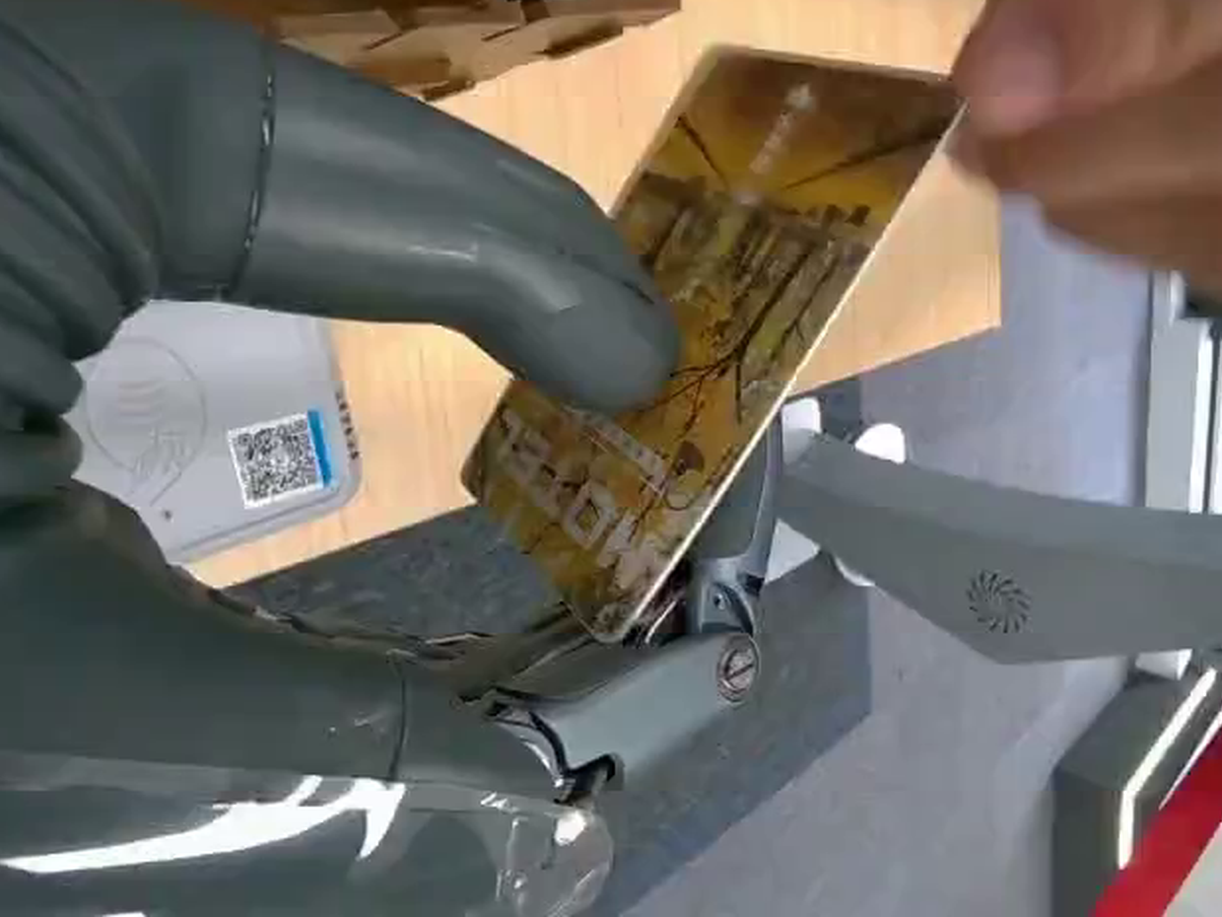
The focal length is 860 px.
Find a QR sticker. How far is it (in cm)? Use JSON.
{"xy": [272, 448], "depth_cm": 23.4}
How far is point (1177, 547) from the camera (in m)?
1.045
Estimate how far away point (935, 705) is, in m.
2.193
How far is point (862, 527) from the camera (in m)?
1.317
